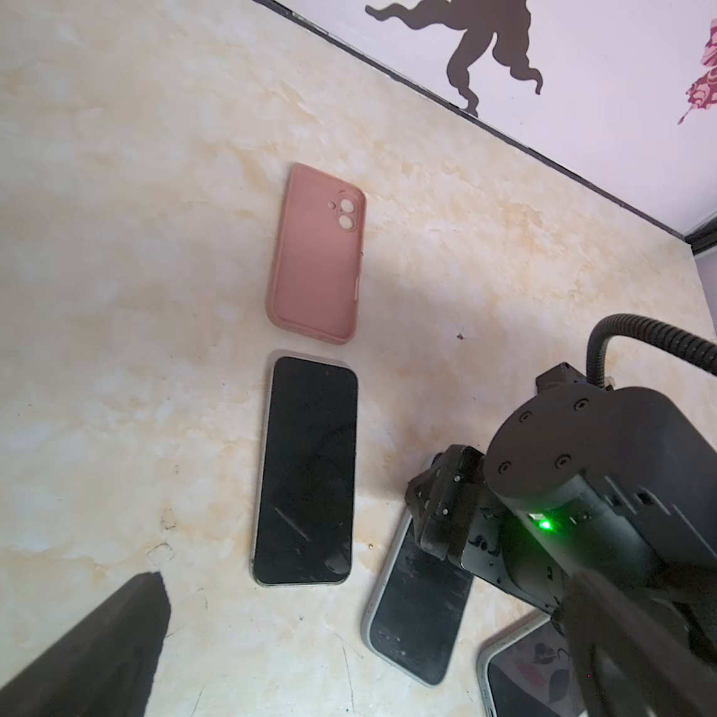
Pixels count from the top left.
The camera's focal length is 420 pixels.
**Question:** What is the fingertip distance to the phone case near (316, 264)? Measure in metres.
**Answer:** Around 0.300 m, I'd say.

**Question:** Are my fingertips within 0.44 m of the bare phone near (308, 476)?
**Answer:** yep

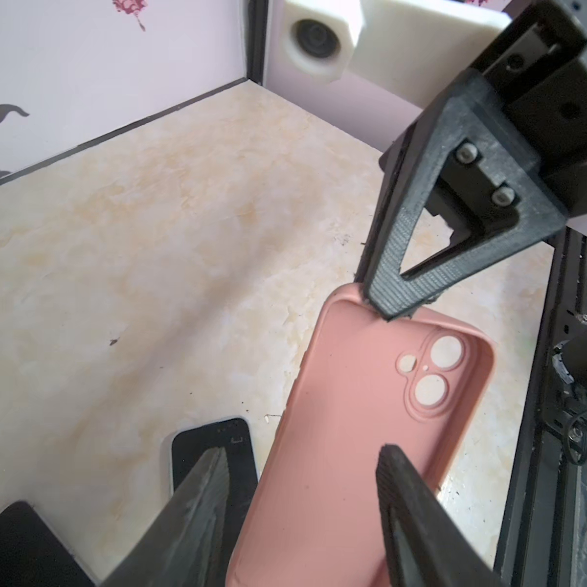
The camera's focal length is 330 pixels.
**Question:** What is the fingertip distance to the pink case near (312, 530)? Measure in metres.
**Answer:** Around 0.075 m, I'd say.

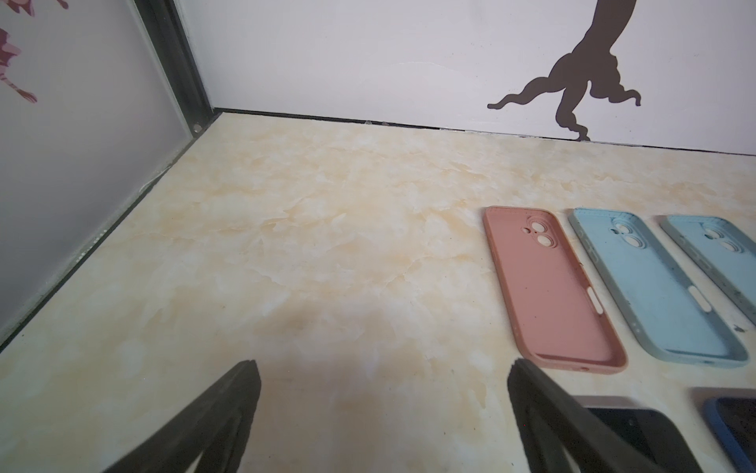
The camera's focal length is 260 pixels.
**Question:** What is the fingertip distance to the pink case near (565, 336)? Measure in metres.
**Answer:** Around 0.175 m, I'd say.

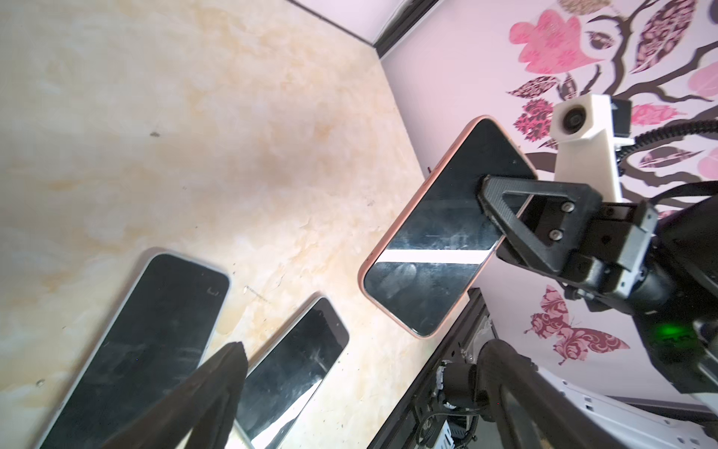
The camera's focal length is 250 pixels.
**Question:** What is the fingertip distance to the phone near (422, 265)? Measure in metres.
**Answer:** Around 0.095 m, I'd say.

